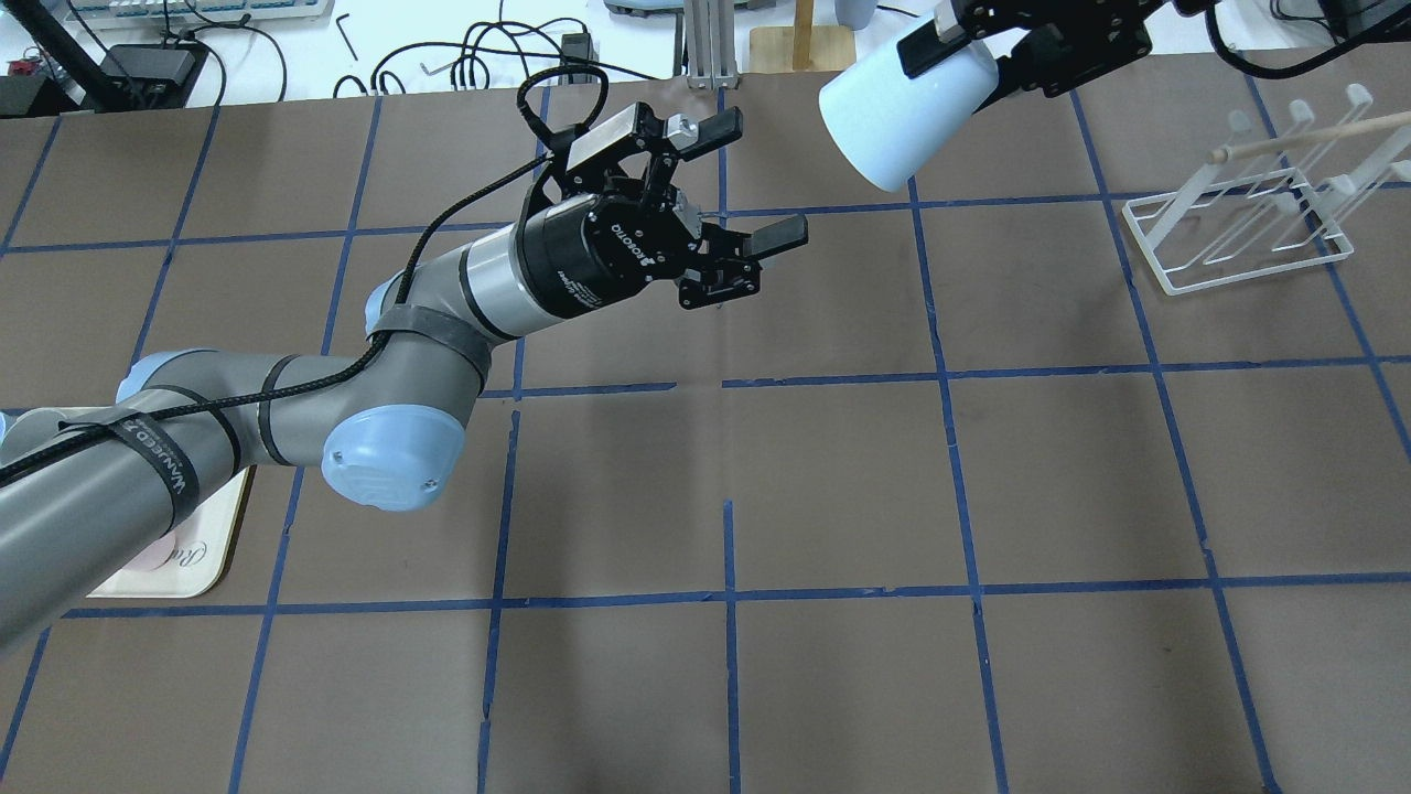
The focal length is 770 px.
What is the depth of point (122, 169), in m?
1.09
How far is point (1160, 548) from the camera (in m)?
0.78
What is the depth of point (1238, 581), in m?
0.77
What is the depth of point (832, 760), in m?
0.71
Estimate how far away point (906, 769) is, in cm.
71.4
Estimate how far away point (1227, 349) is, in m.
0.87
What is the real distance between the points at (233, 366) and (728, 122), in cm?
35.1
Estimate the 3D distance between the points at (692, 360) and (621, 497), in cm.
18.3
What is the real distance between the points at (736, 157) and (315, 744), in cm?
82.3
